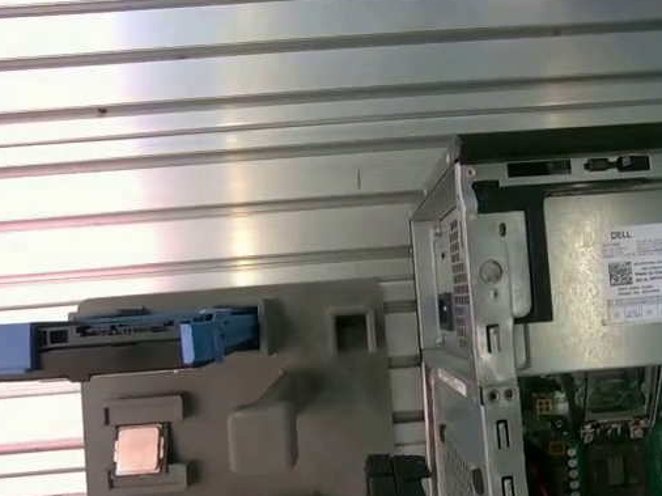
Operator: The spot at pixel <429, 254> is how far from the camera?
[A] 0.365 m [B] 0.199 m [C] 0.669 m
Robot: [A] 0.365 m
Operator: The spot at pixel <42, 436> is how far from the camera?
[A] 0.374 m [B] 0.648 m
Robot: [A] 0.374 m
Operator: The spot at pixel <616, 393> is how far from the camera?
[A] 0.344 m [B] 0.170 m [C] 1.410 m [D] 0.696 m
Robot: [A] 0.344 m
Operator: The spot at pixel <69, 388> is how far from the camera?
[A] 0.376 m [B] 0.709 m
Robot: [A] 0.376 m
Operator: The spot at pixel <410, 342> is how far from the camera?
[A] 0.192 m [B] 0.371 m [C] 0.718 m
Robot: [B] 0.371 m
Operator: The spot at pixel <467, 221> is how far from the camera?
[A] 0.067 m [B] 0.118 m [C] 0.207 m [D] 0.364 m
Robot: [C] 0.207 m
